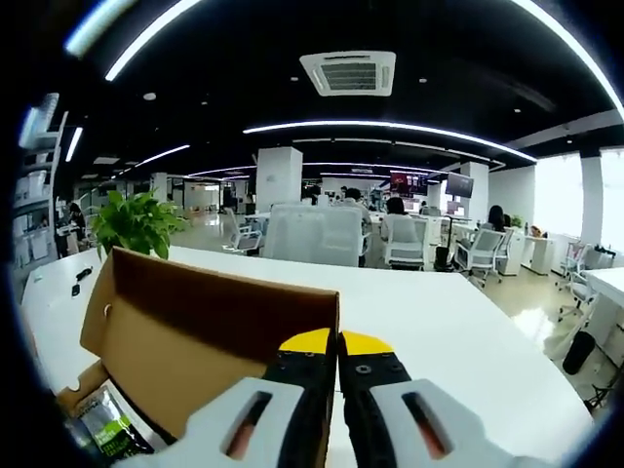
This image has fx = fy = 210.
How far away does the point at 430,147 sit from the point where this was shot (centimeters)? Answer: About 431.2 centimeters.
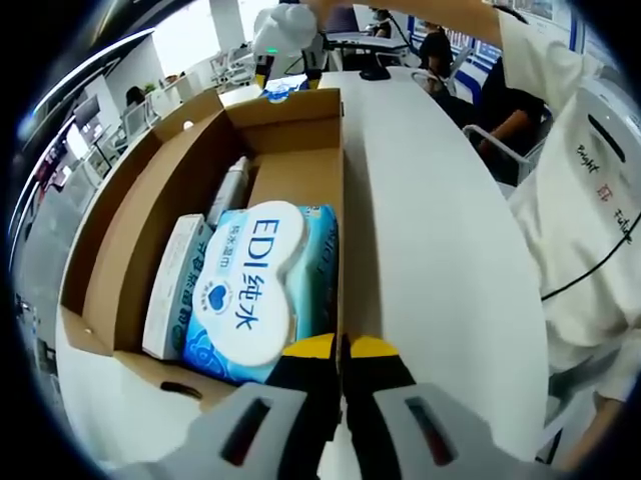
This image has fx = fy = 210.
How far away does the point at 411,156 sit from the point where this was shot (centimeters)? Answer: About 26.3 centimeters.
